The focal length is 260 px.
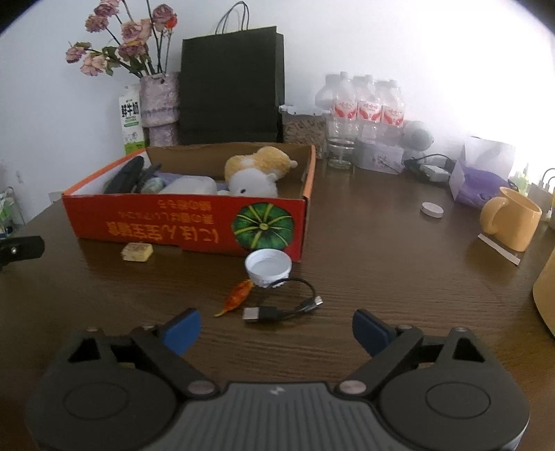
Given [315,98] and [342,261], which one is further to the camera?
[315,98]

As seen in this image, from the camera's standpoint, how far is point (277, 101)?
0.52 meters

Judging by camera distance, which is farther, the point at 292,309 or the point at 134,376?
the point at 292,309

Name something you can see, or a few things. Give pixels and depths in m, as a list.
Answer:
- dark wooden table (382, 264): 0.266 m

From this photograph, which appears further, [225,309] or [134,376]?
[225,309]

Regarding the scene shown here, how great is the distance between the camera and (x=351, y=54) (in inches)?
19.74

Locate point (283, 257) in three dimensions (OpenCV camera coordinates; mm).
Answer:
(5, 7, 246)

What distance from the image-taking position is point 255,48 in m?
0.45

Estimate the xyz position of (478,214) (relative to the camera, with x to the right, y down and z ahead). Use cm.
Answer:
(39.1, -7.0, 38.9)

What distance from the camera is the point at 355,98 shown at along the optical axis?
0.54 m

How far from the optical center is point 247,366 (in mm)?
170

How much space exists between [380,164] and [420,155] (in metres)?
0.16

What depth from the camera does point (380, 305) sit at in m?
0.22

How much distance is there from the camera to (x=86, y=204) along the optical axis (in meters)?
0.26

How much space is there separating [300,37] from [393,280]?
2.086ft

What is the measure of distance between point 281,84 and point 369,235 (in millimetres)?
462

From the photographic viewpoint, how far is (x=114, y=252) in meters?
0.27

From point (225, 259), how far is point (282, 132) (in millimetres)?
422
